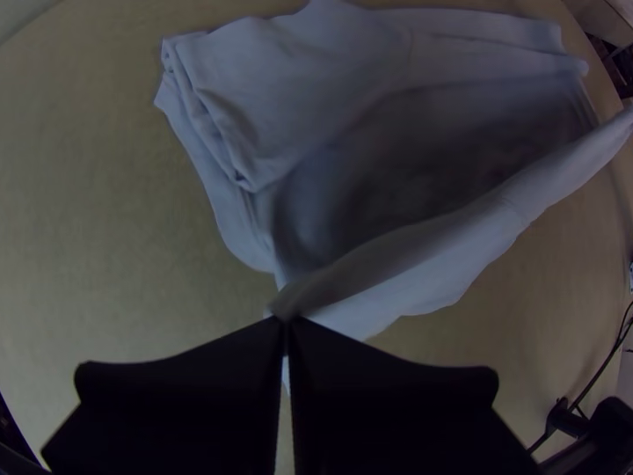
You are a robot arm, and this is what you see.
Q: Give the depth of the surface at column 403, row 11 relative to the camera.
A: 24.4 cm
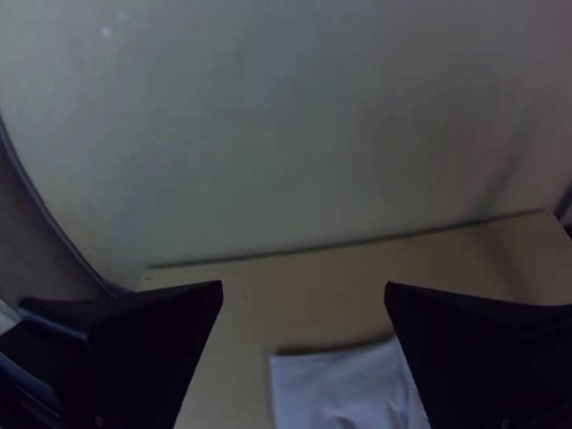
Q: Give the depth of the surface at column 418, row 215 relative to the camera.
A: 56.2 cm
